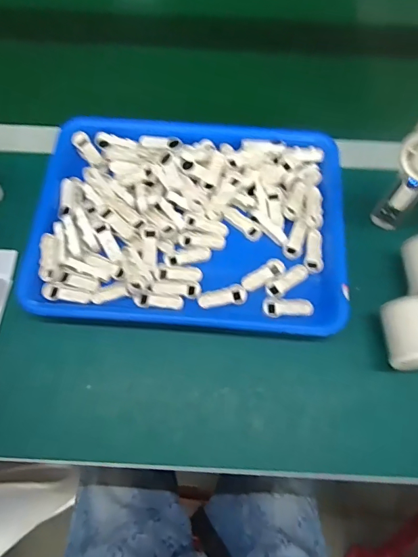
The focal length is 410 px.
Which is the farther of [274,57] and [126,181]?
[274,57]

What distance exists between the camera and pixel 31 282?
0.43 meters

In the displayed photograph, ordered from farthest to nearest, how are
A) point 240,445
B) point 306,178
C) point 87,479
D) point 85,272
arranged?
point 87,479
point 306,178
point 85,272
point 240,445

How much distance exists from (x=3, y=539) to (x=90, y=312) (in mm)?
465

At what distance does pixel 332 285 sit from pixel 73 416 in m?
0.29

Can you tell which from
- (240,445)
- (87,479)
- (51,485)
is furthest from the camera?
(51,485)

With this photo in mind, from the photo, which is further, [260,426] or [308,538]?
[308,538]

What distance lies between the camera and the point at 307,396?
15.89 inches

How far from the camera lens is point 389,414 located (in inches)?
15.62

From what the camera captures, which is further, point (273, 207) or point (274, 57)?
point (274, 57)

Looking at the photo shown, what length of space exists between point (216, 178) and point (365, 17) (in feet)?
1.41

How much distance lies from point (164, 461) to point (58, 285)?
0.21 meters

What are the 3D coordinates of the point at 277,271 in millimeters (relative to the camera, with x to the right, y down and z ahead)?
(75, -8, 446)

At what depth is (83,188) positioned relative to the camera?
474 millimetres

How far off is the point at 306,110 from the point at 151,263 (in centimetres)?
44.6

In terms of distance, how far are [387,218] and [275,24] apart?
0.45 meters

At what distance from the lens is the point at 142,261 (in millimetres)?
442

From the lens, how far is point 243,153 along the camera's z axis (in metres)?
0.49

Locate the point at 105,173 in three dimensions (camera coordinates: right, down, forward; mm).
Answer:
(-121, -123, 479)

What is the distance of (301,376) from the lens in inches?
16.19

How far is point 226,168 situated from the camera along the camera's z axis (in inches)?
18.64

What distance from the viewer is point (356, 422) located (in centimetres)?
39.4

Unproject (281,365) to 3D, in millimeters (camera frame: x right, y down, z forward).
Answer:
(74, 88, 415)
